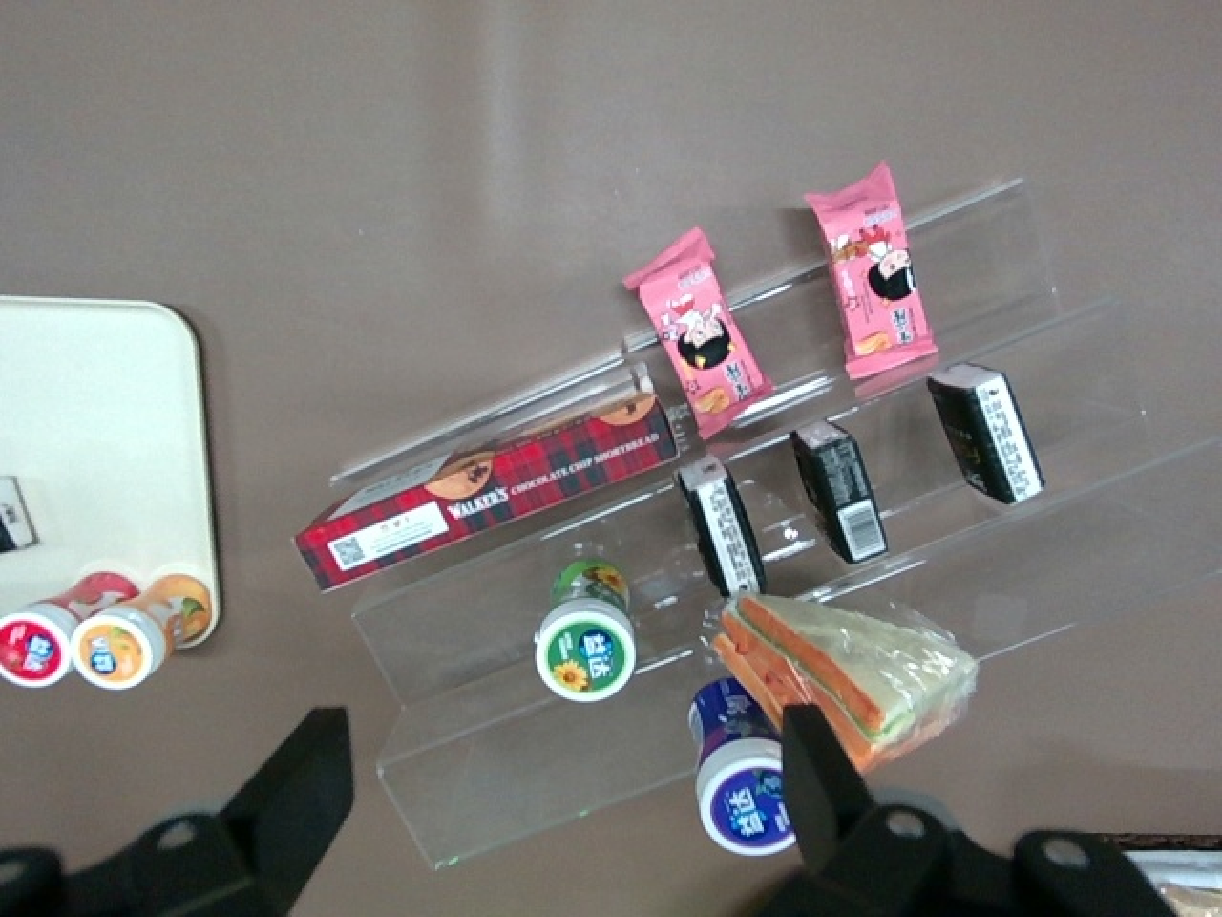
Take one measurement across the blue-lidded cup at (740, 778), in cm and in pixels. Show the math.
Actual span: about 9.2 cm
Edges: (724, 678), (752, 854)
Apparent span = sqrt((752 - 724)^2 + (854 - 678)^2) = 178 px
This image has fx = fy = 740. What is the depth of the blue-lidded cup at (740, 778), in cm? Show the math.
Depth = focal length * actual span / apparent span = 740 * 9.2 / 178 = 38.2 cm
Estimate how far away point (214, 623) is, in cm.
57.2
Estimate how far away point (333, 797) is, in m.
0.130
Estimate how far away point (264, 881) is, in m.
0.105
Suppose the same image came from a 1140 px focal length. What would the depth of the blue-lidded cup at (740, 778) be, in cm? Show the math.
Depth = focal length * actual span / apparent span = 1140 * 9.2 / 178 = 58.9 cm
